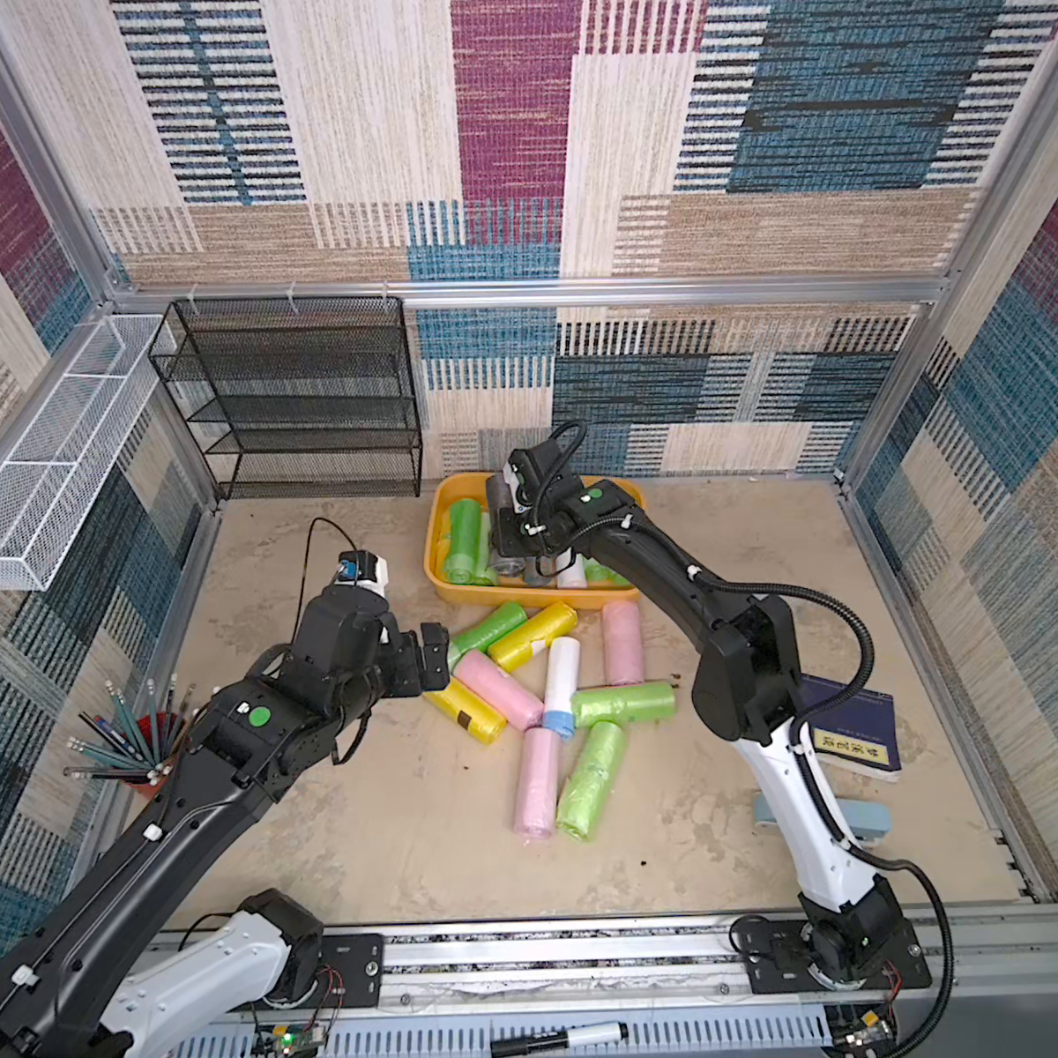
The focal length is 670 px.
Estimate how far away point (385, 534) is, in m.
1.169
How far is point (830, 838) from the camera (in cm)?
65.1
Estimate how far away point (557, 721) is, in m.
0.908
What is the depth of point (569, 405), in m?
1.151
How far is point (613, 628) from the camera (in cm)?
100.4
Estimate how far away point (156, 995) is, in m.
0.507
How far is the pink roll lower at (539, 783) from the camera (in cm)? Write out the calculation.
Physical size ≈ 14.3 cm
Edge pixels: (539, 728), (539, 838)
Apparent size = 838 - 728 = 110 px
Distance from the camera = focal length × physical size / apparent size = 670 × 14.3 / 110 = 87.1 cm
